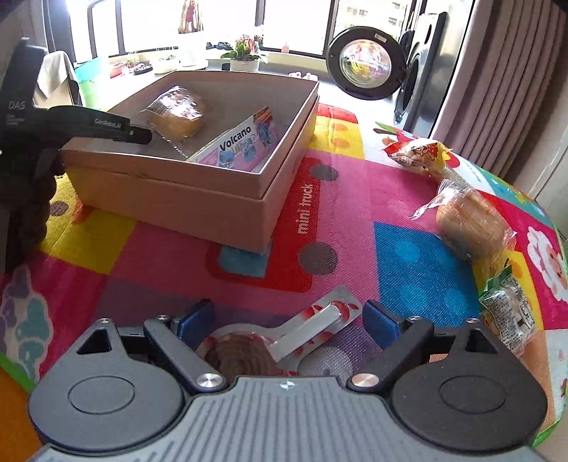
Camera distance of the point at column 97, row 73? In mm, please. Depth: 1328 millimeters.
What's the distance to the point at column 249, row 196 from the camera position? In mm, please. The camera is 151 millimeters from the point at column 249, row 196.
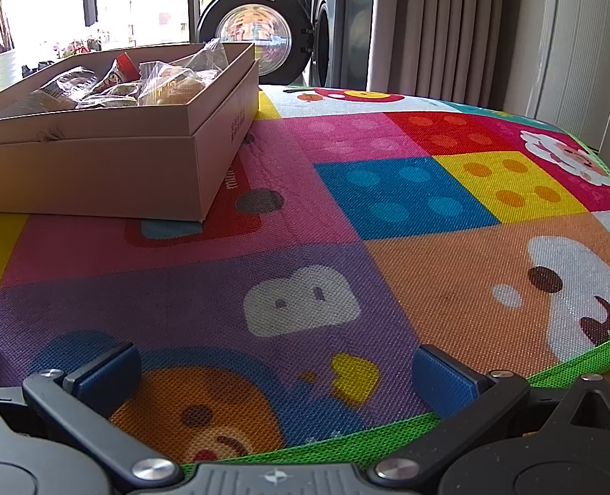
Camera distance of the point at column 478, row 128? In mm, please. Depth: 380 millimeters.
What's the distance to the point at column 237, row 6 from the camera position? In mm, please. The camera is 1541 millimeters from the point at column 237, row 6.
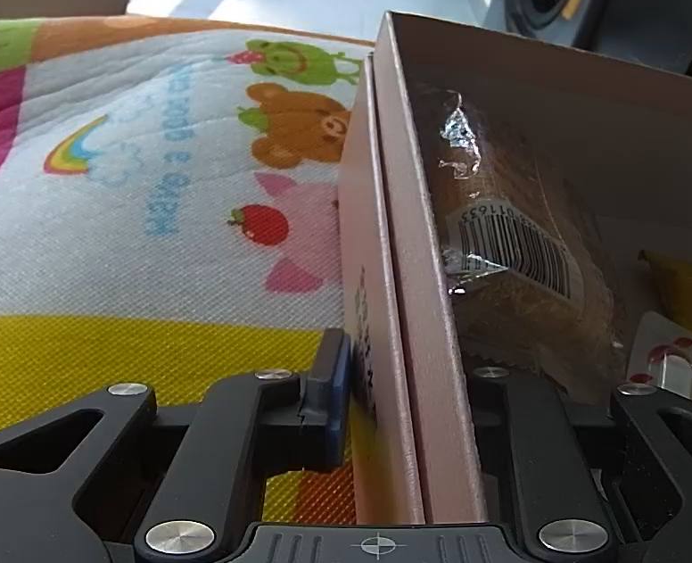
Camera distance of the point at column 490, row 215? In mm, please. Depth: 148 millimeters.
What's the distance to the point at column 658, row 446 from the camera position? In mm, please. The camera is 75 millimeters from the point at column 658, row 446.
